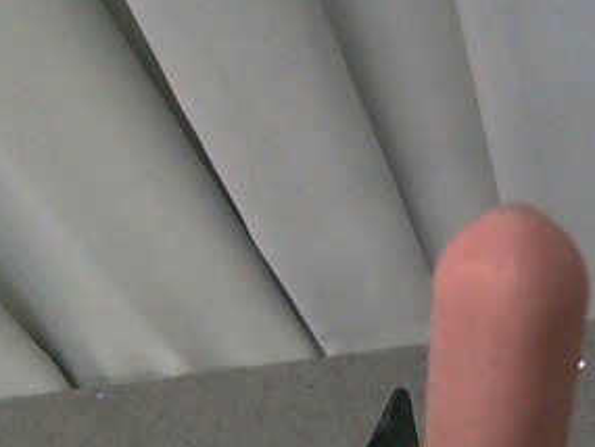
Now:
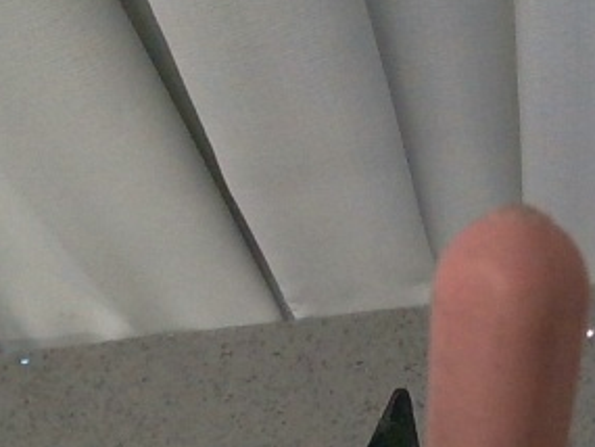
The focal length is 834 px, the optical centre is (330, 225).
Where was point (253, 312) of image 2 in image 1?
[291, 350]
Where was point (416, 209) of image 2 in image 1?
[421, 259]
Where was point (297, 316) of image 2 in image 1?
[329, 353]
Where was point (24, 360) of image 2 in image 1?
[99, 394]
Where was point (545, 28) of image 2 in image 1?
[501, 110]
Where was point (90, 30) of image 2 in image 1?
[138, 125]
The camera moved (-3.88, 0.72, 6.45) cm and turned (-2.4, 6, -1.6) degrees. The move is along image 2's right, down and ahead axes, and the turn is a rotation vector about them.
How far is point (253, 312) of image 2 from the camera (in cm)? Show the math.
In image 1: (291, 350)
Lens distortion: small
Without the rotation = (291, 350) rotated by (2.4, -6, 1.6) degrees = (200, 313)
Parallax in x = 200 − 253 = -53 px
Pixels from centre = 200 − 330 = -130 px
Depth = (focal length × move right − pixels from centre × move ahead) / parallax = (834 × (-3.88) − (-130) × 6.45) / (-53) = (-3235.92 − (-838.5)) / (-53) = -2397.42 / (-53) = 45.2 cm
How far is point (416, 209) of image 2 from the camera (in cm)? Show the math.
In image 1: (421, 259)
Lens distortion: small
Without the rotation = (421, 259) rotated by (2.4, -6, 1.6) degrees = (333, 225)
Parallax in x = 333 − 416 = -83 px
Pixels from centre = 333 − 330 = 3 px
Depth = (focal length × move right − pixels from centre × move ahead) / parallax = (834 × (-3.88) − 3 × 6.45) / (-83) = (-3235.92 − 19.35) / (-83) = -3255.27 / (-83) = 39.2 cm
